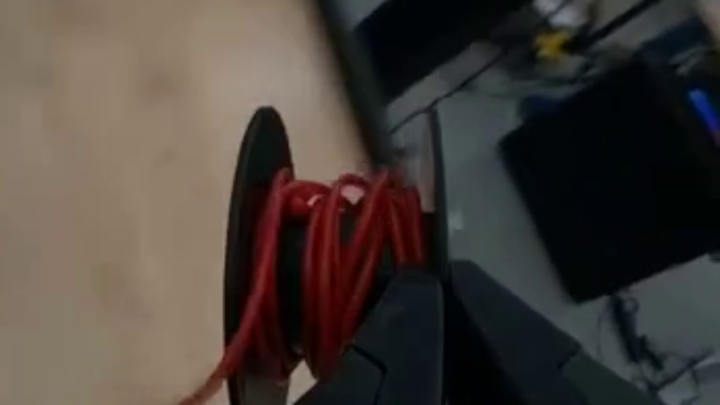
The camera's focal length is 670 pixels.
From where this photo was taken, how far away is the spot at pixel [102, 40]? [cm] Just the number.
37.3

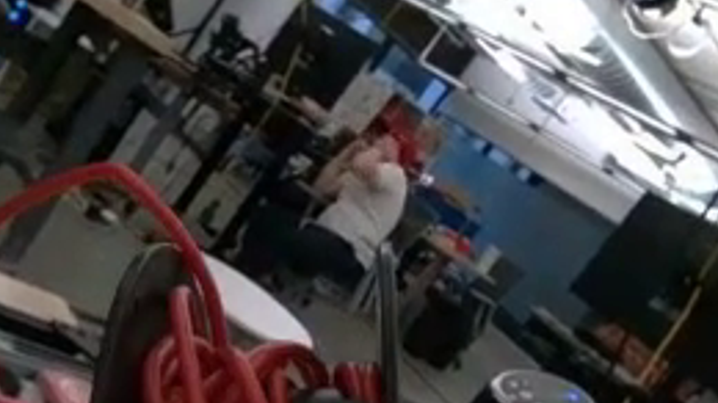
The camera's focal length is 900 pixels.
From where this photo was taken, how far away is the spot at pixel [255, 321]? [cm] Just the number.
192.0

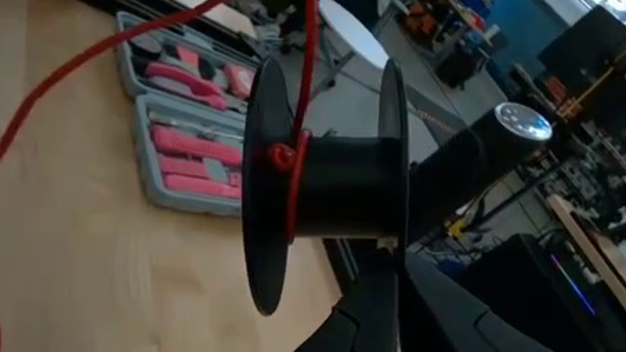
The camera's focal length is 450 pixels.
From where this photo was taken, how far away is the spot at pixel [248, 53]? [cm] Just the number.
67.1

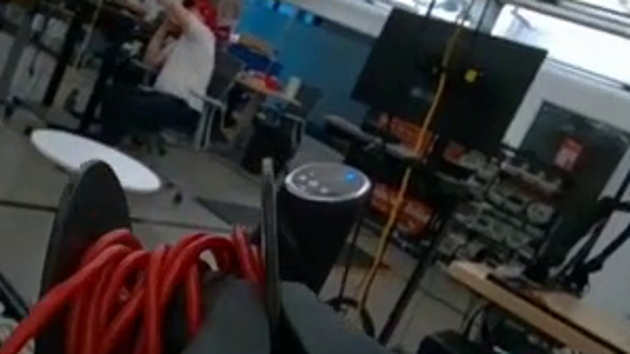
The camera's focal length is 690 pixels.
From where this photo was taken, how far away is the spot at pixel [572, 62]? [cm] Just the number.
535.7

